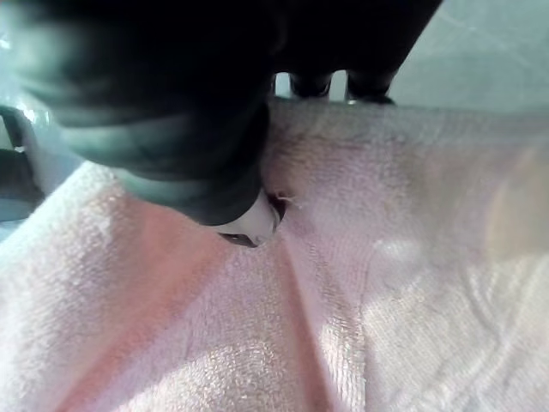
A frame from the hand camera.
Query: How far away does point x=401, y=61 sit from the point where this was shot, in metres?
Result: ~0.092 metres.
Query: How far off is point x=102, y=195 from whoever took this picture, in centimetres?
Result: ~10.9 centimetres.
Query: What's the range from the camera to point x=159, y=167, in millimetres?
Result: ~64 millimetres.
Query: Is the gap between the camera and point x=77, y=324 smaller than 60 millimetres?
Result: No.
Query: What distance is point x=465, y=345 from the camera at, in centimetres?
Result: ~15.8 centimetres.
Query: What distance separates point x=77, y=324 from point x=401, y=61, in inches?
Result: ~7.1 inches.
